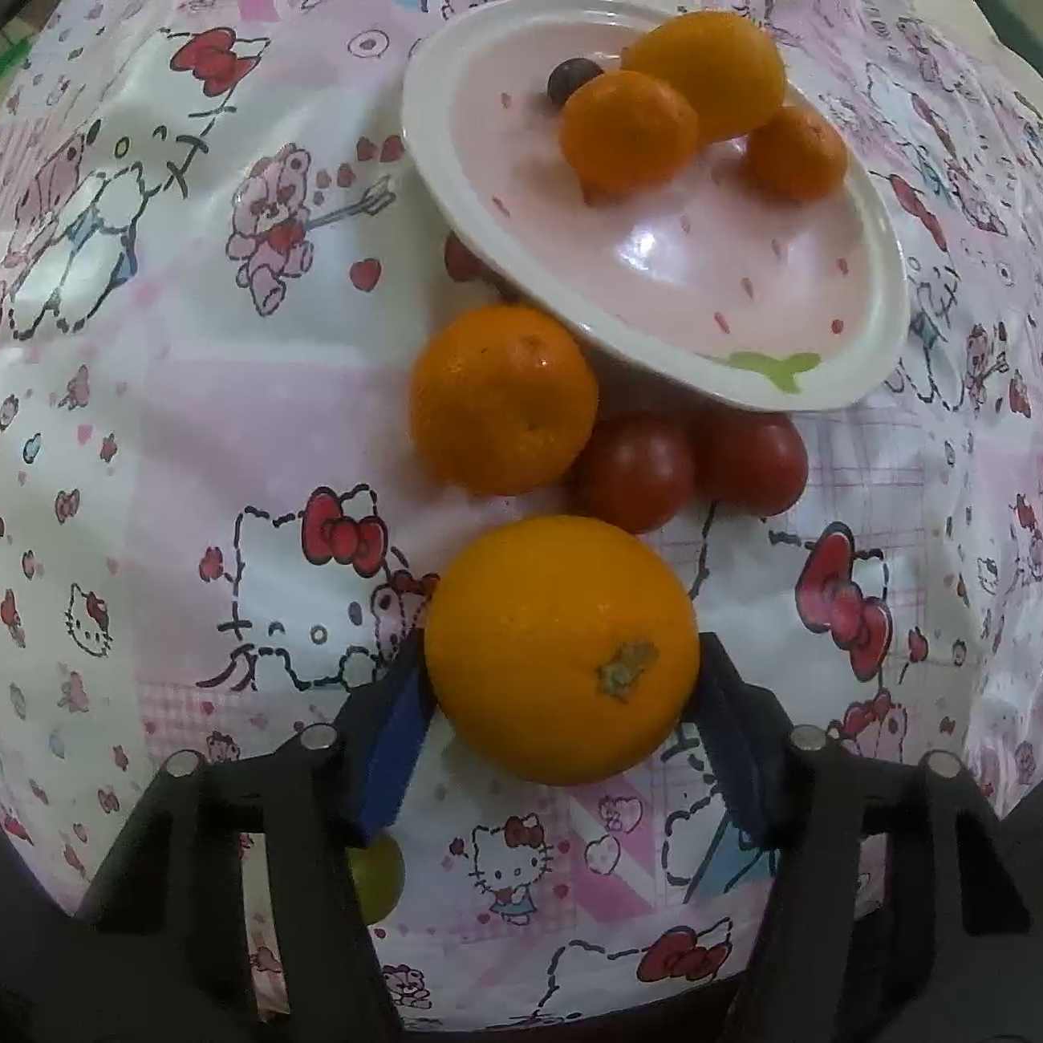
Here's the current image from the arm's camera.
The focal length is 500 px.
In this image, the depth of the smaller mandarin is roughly 99 millimeters.
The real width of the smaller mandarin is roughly 42 millimeters.
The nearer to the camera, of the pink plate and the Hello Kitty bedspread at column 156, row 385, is the Hello Kitty bedspread.
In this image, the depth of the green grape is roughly 93 millimeters.
